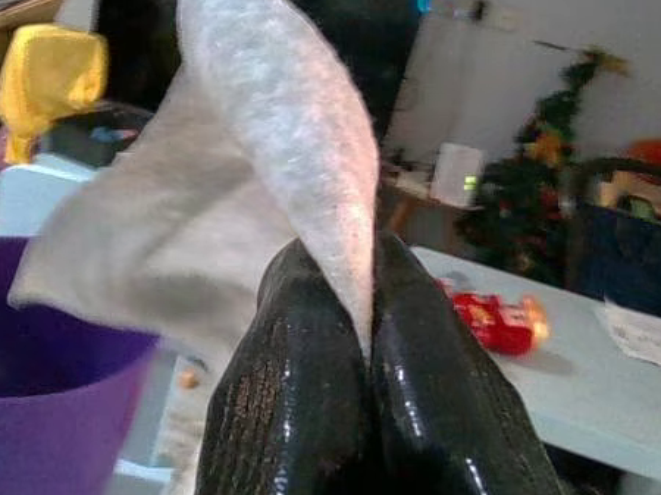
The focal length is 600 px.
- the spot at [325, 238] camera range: 69 millimetres.
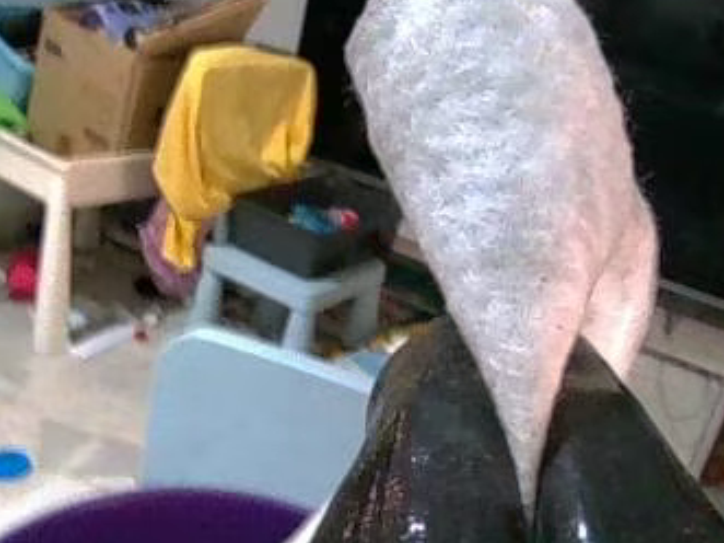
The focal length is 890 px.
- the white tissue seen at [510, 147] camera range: 74 millimetres.
